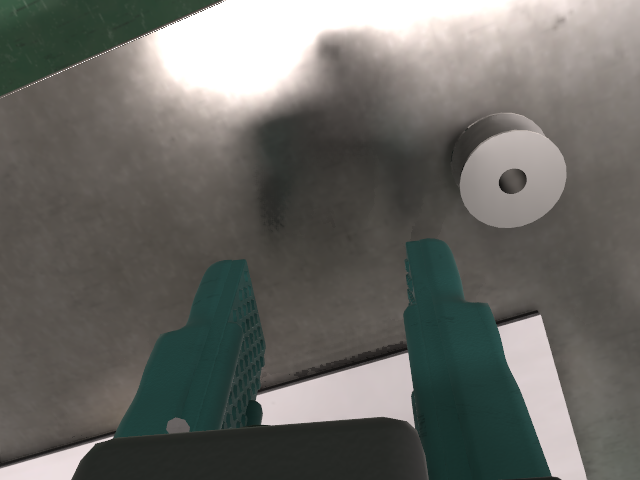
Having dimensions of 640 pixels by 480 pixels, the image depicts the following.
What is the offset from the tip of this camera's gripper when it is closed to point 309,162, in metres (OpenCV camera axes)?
(-0.006, -0.037, 0.018)

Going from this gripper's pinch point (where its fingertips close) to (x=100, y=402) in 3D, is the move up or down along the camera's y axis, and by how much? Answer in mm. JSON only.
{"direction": "down", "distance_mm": 44}

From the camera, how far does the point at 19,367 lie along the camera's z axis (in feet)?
0.706

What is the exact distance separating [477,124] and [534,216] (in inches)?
1.15

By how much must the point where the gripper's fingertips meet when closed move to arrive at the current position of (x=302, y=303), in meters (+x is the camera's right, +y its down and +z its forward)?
(-0.009, 0.006, 0.040)

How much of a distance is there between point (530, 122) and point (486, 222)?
0.098ft

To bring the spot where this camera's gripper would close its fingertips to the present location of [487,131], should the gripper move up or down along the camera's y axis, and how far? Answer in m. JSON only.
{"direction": "up", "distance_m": 0.044}

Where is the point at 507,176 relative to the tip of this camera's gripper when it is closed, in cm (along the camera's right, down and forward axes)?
(4.9, -3.2, 1.2)

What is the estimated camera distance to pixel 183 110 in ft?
0.556

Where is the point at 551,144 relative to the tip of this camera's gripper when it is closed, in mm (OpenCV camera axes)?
(55, -38, -4)

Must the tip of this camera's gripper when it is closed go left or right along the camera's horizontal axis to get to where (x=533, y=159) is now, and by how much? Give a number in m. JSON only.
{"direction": "right", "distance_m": 0.051}

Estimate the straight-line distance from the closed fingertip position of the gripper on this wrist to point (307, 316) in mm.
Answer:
44

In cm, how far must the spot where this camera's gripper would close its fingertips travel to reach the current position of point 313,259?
3.4

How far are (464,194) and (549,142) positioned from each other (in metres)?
0.024

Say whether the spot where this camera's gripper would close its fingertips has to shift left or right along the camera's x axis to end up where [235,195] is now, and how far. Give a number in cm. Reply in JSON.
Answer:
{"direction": "left", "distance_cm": 2.8}

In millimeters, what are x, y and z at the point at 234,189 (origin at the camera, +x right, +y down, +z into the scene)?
(-25, -15, 180)

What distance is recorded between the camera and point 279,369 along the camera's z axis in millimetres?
211

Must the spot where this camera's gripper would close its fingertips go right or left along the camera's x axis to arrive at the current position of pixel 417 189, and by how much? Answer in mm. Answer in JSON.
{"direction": "right", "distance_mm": 25}

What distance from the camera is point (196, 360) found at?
11.7 cm

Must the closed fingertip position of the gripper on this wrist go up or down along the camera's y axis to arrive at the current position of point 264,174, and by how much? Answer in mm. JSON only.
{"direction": "up", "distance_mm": 33}
